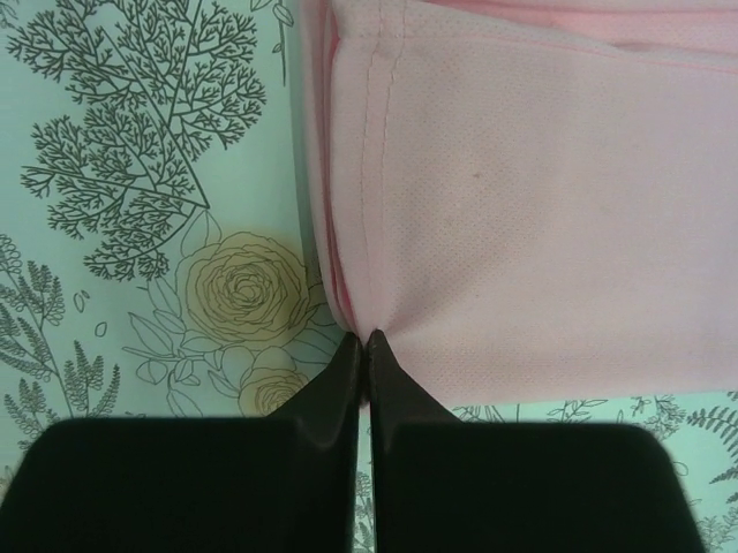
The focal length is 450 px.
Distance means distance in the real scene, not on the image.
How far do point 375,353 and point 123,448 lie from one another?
90mm

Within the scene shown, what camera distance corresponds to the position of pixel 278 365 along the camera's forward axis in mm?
152

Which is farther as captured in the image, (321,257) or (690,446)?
(690,446)

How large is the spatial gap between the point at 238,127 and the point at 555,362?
131 mm

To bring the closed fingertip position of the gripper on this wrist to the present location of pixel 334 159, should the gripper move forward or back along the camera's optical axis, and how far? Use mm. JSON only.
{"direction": "back", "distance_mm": 20}

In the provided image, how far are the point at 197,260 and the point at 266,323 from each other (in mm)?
29

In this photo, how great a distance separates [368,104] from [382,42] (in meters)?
0.016

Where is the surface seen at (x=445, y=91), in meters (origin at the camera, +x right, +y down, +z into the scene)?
(0.021, -0.053, 0.126)

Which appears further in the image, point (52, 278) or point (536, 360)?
point (536, 360)

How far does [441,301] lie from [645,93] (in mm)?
87

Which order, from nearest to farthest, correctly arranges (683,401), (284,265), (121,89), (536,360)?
(121,89)
(284,265)
(536,360)
(683,401)

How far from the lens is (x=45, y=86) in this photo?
0.113 metres

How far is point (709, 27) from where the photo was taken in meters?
0.128

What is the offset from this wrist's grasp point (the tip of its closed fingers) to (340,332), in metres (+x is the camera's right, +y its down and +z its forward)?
(-0.008, -0.002, 0.002)

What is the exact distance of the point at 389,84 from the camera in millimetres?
124

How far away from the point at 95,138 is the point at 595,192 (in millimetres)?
147

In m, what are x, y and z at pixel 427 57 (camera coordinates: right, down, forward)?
(0.016, -0.061, 0.121)

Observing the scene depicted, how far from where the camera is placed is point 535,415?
177mm

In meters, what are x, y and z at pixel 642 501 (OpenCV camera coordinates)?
(0.018, 0.015, 0.030)

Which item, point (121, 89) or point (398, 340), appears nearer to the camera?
point (121, 89)

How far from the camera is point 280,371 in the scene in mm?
153

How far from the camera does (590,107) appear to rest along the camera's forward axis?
0.434 feet

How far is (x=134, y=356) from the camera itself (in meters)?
0.143

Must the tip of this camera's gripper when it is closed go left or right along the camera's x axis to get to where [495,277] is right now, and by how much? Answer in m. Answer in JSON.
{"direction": "right", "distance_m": 0.042}

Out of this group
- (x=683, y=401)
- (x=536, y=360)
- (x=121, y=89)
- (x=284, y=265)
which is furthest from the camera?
(x=683, y=401)

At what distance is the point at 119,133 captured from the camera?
120 mm

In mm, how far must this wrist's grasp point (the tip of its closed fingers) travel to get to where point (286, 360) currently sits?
27
